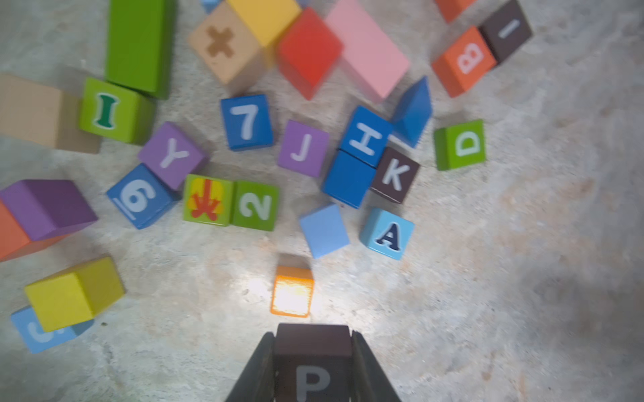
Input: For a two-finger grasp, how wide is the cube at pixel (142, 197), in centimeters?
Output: For the cube at pixel (142, 197), the width is 3.0 centimeters.
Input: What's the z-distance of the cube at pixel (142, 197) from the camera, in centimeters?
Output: The range from the camera to the cube at pixel (142, 197) is 14.1 centimeters.
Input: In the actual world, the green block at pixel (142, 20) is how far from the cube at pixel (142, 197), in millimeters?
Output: The cube at pixel (142, 197) lies at a distance from the green block at pixel (142, 20) of about 96 millimeters.
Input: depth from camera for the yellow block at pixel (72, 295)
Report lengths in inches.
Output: The estimated depth of the yellow block at pixel (72, 295) from the camera is 5.2 inches.
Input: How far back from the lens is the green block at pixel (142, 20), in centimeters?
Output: The green block at pixel (142, 20) is at a depth of 12.9 centimeters.
